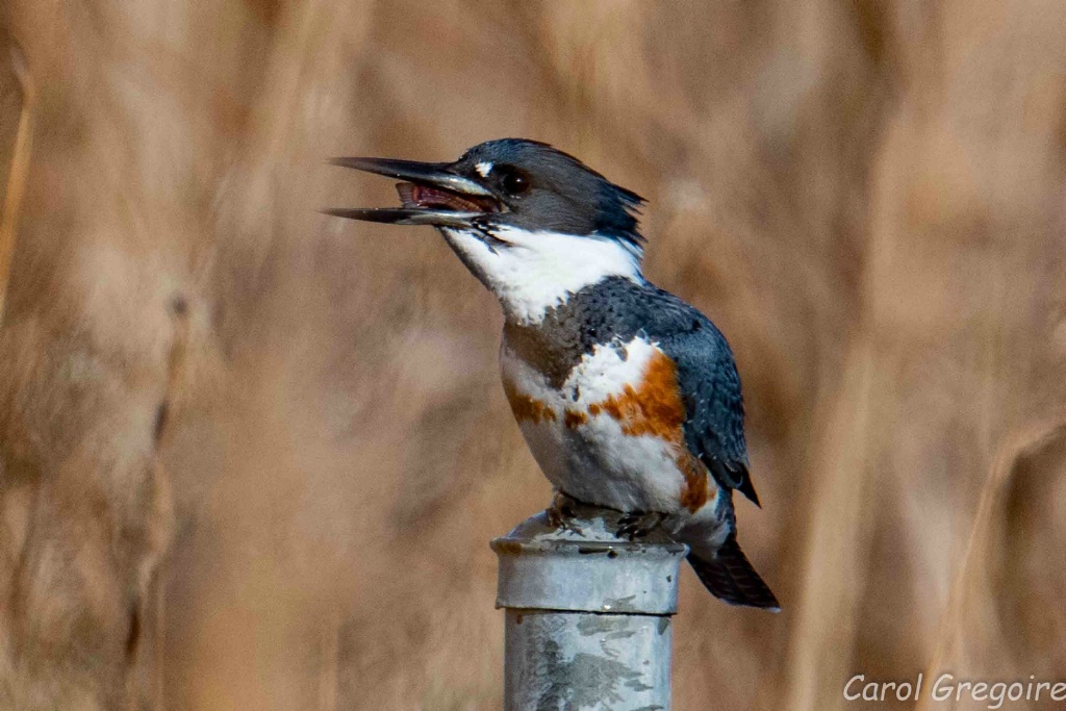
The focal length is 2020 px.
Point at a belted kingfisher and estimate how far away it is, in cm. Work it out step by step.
Location: (594, 344)
Edges: (463, 154), (778, 609)
Apparent span = √((778 - 463)² + (609 - 154)²) = 553 px
Real span ≈ 26.0 cm
Distance from the camera = focal length × real span / apparent span = 2020 × 26.0 / 553 = 95.0 cm
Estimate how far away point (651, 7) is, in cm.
133.6
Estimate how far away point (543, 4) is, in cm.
130.0
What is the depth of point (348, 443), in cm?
126.6
